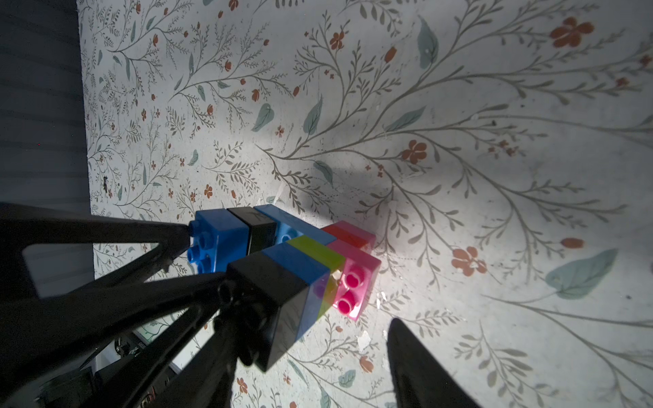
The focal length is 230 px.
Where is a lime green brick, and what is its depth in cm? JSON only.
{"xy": [327, 257], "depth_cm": 12.4}
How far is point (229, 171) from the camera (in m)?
0.27
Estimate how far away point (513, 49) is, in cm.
13.1
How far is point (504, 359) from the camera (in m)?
0.14
